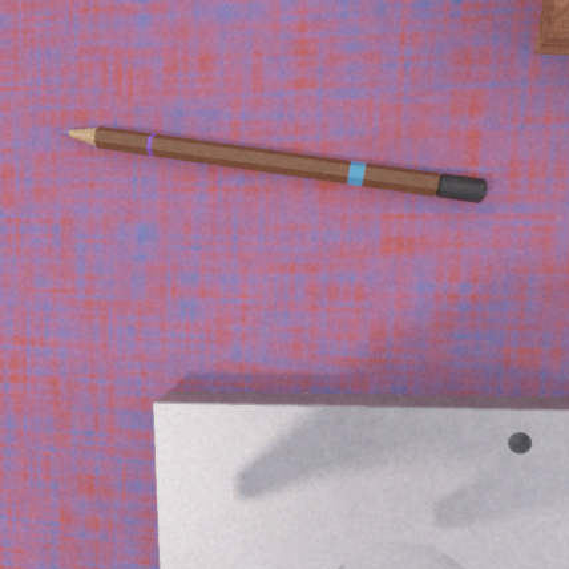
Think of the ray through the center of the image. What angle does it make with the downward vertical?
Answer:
7 deg
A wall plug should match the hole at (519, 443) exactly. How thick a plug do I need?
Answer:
0.7 centimetres
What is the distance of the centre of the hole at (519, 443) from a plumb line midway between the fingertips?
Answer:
7.9 centimetres
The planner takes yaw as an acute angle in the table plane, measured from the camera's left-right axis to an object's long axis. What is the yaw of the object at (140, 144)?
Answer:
10 deg
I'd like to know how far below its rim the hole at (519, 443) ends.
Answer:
0.7 centimetres
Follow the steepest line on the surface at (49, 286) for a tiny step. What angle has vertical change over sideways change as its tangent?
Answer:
0 deg
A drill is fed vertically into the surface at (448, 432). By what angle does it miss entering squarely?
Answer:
0 deg
